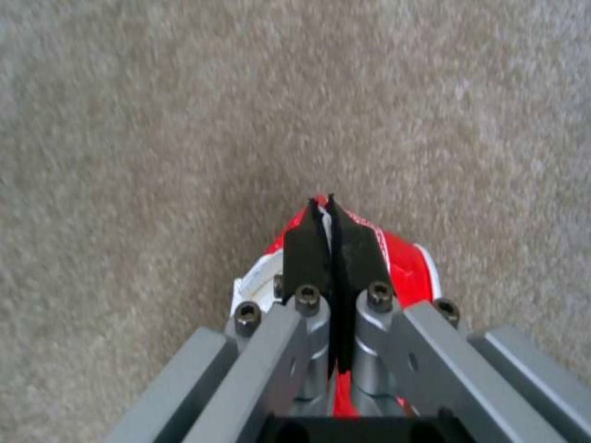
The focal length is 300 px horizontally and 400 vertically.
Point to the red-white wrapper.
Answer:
(403, 264)

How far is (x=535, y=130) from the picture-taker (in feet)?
0.66

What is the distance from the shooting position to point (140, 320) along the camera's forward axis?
14.9cm

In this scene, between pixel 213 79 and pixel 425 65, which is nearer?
pixel 213 79

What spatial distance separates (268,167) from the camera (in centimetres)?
16.5

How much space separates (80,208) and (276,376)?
5.21 inches

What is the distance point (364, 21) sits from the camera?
0.18 m

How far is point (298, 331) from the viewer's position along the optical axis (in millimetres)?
79

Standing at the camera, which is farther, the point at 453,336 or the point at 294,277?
the point at 294,277

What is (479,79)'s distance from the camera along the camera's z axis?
7.69 inches

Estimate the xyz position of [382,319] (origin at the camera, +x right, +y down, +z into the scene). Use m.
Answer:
(0.026, 0.022, 0.090)

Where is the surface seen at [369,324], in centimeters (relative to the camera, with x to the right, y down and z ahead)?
(2.2, 2.3, 9.0)

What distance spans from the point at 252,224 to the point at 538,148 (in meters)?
0.20

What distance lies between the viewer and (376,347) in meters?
0.09

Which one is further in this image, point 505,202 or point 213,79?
point 505,202

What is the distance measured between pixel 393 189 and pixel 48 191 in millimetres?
181

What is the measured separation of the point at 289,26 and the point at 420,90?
8.6 centimetres

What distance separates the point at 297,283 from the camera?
0.325 ft
